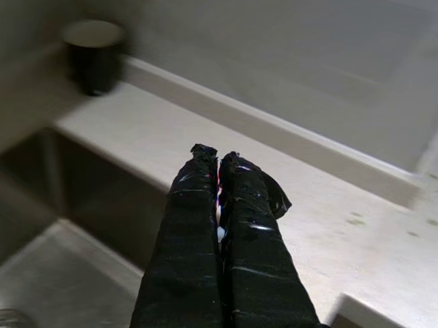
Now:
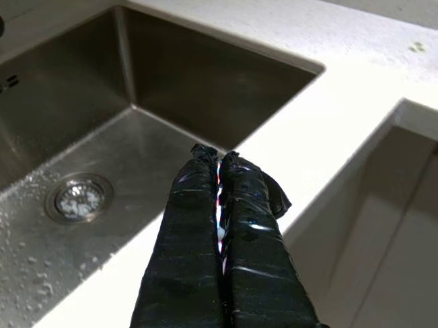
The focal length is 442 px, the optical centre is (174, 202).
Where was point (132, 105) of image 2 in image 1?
[62, 220]
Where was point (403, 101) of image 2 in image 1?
[344, 296]
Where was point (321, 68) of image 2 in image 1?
hidden
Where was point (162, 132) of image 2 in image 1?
[94, 256]
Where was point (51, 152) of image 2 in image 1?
out of view
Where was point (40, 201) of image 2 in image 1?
out of view
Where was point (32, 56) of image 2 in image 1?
out of view
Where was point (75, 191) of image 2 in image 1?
out of view
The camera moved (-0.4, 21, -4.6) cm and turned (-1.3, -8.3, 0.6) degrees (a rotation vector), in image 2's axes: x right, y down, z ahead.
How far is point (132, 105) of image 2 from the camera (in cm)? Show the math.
Same point in image 1: (62, 220)
Lens distortion: small
With the camera's turn undone = (62, 220) rotated by (1.3, 8.3, -0.6) degrees = (128, 210)
Disparity in y = 210 - 105 = 105 px
Pixels from centre = 210 - 202 = 8 px
Depth = (focal length * move down - pixels from centre * move ahead) / disparity = (442 * 21 - 8 * (-4.6)) / 105 = (9282 - (-36.8)) / 105 = 9318.8 / 105 = 88.8 cm
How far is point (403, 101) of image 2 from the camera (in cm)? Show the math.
Same point in image 1: (344, 296)
Lens distortion: small
With the camera's turn undone = (344, 296) rotated by (1.3, 8.3, -0.6) degrees = (422, 290)
Disparity in y = 290 - 101 = 189 px
Pixels from centre = 290 - 202 = 88 px
Depth = (focal length * move down - pixels from centre * move ahead) / disparity = (442 * 21 - 88 * (-4.6)) / 189 = (9282 - (-404.8)) / 189 = 9686.8 / 189 = 51.3 cm
